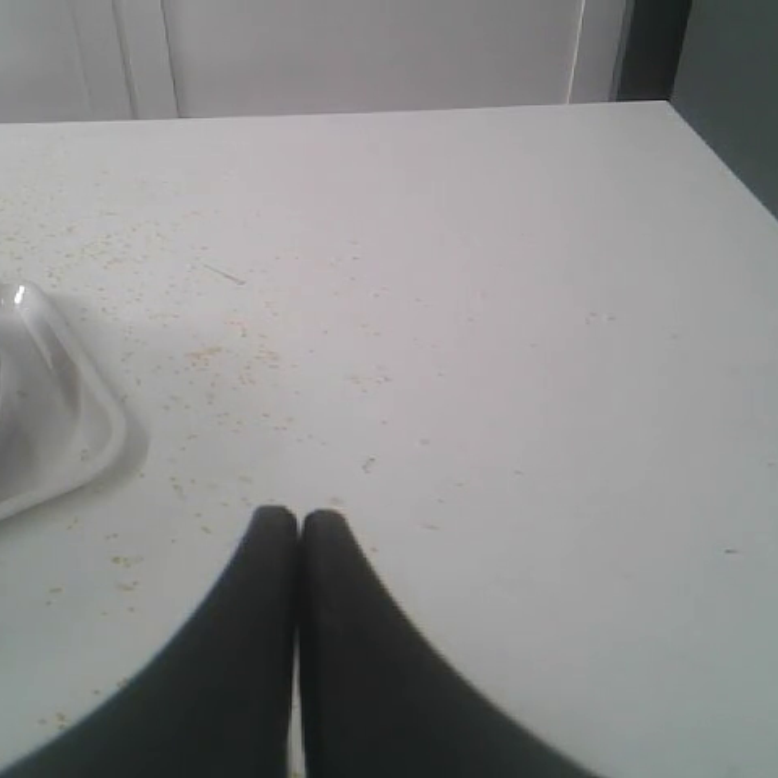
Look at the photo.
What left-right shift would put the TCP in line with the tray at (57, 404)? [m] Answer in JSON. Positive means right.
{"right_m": -0.115}
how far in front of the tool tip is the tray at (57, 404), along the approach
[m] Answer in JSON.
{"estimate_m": 0.261}
